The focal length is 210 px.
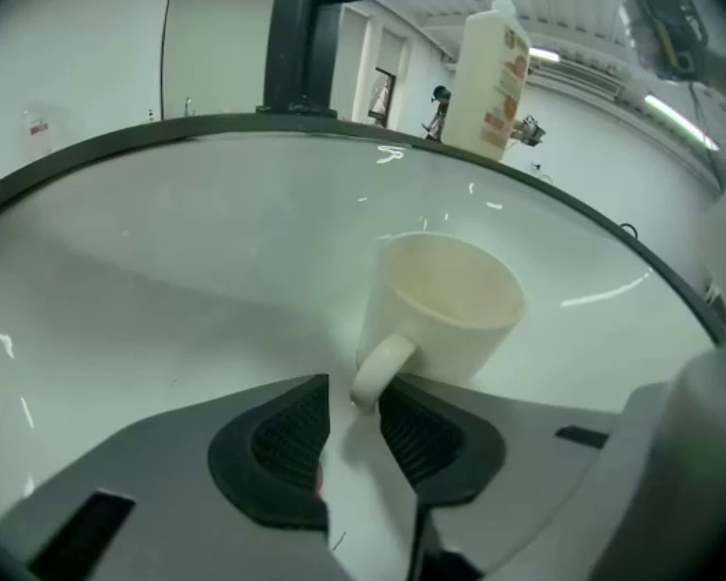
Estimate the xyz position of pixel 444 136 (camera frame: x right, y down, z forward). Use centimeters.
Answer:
(13.0, -23.5, 26.0)

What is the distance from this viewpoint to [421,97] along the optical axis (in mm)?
2862

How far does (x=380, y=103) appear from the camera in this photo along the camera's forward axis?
280.2 cm

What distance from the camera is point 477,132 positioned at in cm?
22.0

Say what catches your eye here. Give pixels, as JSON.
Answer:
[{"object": "cup", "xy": [444, 303]}]

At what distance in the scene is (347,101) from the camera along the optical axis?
7.562 feet

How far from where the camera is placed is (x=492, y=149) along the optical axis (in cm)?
24.5

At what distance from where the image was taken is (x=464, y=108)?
0.212 m

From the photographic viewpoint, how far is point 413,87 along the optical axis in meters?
2.624

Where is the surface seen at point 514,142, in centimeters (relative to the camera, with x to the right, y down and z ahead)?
(292.2, -272.4, 285.2)

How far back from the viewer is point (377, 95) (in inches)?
105.07
